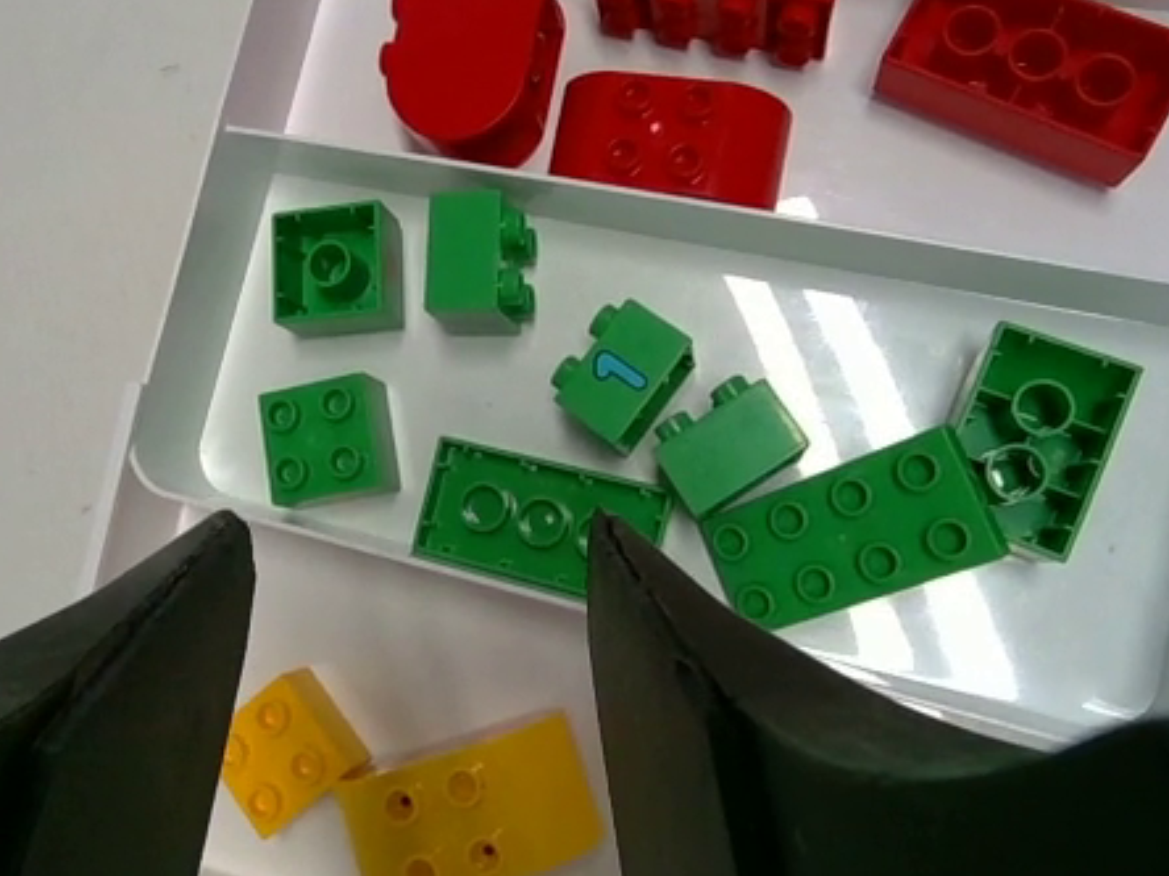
Tell me how long the long green brick located at column 857, row 527 is, end to end.
[A] 19 millimeters [B] 63 millimeters [C] 35 millimeters [D] 11 millimeters
B
Before I do anything, I need to know how wide the long green brick located at column 857, row 527 is.
[A] 66 millimeters [B] 31 millimeters [C] 7 millimeters [D] 14 millimeters
B
Distance of the long red brick located at column 1041, row 61 from the lens?
[A] 250 millimeters [B] 987 millimeters [C] 496 millimeters
A
